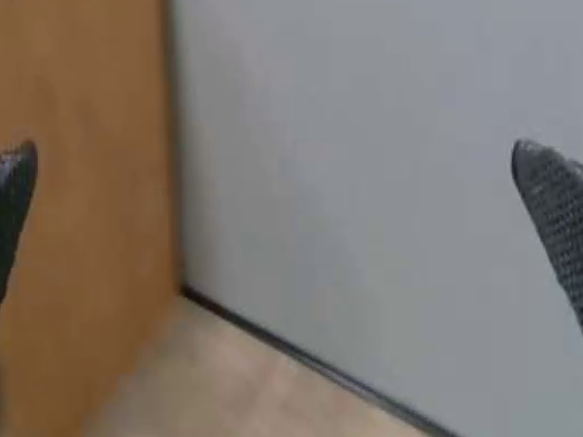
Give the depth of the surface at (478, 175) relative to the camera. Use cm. 55.7 cm
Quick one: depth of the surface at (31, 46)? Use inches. 19.3 in
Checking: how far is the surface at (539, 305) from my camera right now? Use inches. 23.1 in
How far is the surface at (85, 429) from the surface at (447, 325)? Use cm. 46.5 cm
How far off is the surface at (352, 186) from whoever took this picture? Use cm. 63.0 cm
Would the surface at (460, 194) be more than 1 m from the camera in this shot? no
